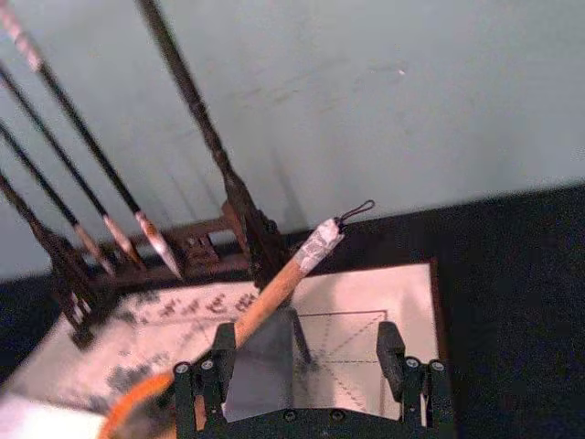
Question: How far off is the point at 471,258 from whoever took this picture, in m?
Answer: 0.327 metres

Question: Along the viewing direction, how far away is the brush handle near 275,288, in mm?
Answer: 216 millimetres

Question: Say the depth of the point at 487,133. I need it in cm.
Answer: 35.3 centimetres

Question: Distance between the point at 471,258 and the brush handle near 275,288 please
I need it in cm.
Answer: 20.6 centimetres

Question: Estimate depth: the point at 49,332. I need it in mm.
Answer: 492 millimetres

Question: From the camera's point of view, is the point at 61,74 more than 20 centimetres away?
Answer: yes

